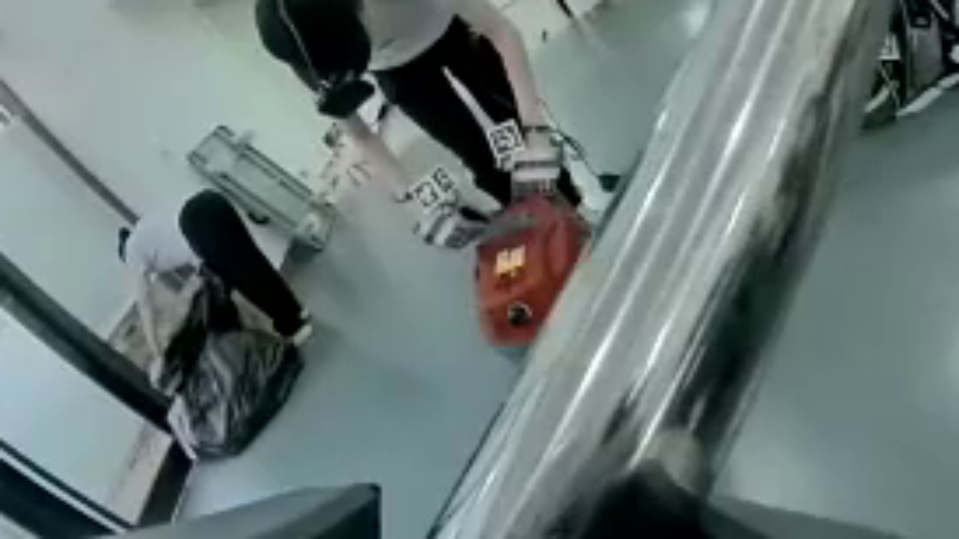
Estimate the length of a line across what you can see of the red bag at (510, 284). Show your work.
Physical size ≈ 29.7 cm
Edges: (483, 334), (558, 199)
Size in pixels = sqrt((558 - 483)^2 + (334 - 199)^2) = 154 px
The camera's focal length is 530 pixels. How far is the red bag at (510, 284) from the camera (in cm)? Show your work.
Depth = focal length * physical size / size in pixels = 530 * 29.7 / 154 = 102.2 cm
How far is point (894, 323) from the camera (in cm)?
86.4
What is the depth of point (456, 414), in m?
1.475
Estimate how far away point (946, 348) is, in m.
0.766
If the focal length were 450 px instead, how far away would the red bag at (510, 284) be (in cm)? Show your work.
Depth = focal length * physical size / size in pixels = 450 * 29.7 / 154 = 86.8 cm
